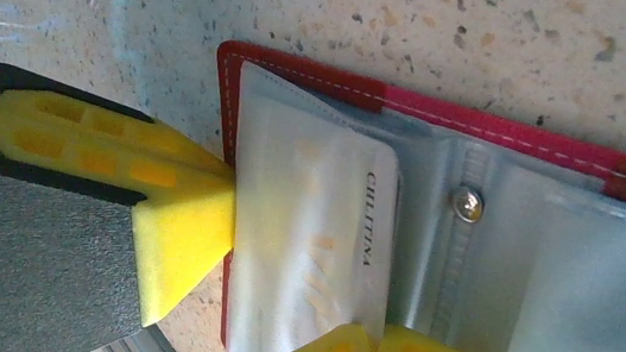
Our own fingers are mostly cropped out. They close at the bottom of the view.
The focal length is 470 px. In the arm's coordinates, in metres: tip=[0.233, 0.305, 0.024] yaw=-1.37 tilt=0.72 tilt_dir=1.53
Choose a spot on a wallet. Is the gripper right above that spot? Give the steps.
Wallet: at (577, 264)
Going straight down, the gripper lands at: (402, 328)
Offset right in the image ≈ 0.033 m
Offset up in the image ≈ 0.026 m
Image right, in the arm's axes = (cos(yaw), sin(yaw)) = (cos(-1.37), sin(-1.37)) = (0.199, -0.980)
Image up, in the arm's axes = (-sin(yaw), cos(yaw)) = (0.980, 0.199)
Move = offset right × image right + offset up × image up = 0.033 × (0.199, -0.980) + 0.026 × (0.980, 0.199) = (0.032, -0.027) m
New position = tip + move = (0.233, 0.305) + (0.032, -0.027) = (0.265, 0.278) m
Distance to move = √(0.032² + (-0.027)²) = 0.042 m
Lined up (within 0.02 m)? 0.042 ≥ 0.02, so no
